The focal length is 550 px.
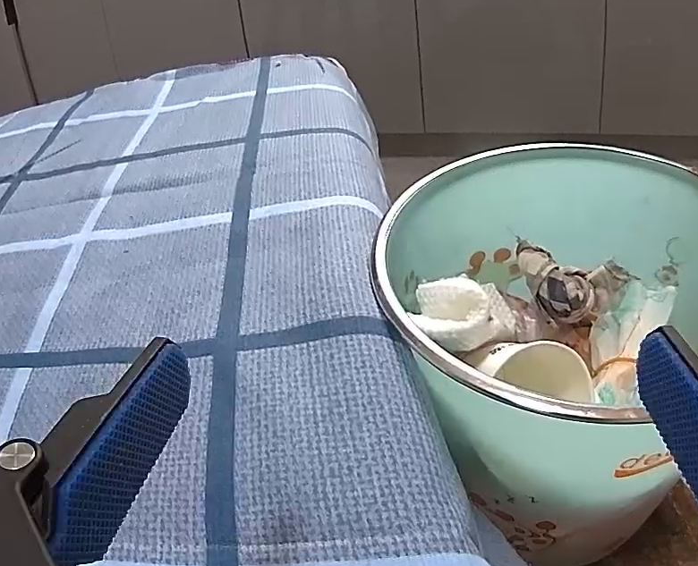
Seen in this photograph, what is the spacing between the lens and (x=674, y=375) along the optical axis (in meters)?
0.090

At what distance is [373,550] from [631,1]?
1.207m

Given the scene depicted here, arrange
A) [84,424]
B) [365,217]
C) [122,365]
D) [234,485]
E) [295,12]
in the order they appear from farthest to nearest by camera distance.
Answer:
[295,12] → [365,217] → [122,365] → [234,485] → [84,424]

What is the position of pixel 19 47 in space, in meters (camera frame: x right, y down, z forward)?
(-1.068, -0.676, 1.405)

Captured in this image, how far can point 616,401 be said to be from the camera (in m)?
0.266

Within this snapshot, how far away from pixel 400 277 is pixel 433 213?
0.053 metres

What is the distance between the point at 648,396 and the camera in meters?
0.101

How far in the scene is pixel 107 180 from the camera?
1.232 feet

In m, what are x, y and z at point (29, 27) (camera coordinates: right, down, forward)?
(-1.008, -0.718, 1.354)

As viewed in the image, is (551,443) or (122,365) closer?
(551,443)

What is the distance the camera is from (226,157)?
377 mm

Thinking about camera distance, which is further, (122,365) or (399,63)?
(399,63)

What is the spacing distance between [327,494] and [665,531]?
0.292m

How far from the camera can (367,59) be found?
1205mm

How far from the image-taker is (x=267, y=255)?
0.934ft

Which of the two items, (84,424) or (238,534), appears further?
(238,534)

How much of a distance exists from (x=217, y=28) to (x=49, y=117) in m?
0.871

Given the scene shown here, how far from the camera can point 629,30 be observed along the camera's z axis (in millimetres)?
1002

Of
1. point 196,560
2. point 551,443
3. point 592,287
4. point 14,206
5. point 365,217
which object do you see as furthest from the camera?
point 14,206

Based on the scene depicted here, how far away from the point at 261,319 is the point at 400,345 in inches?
2.47

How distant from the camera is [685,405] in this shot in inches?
3.32

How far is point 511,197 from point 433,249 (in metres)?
0.065

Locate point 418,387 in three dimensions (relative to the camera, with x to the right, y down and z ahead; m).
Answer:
(0.026, 0.041, 0.211)
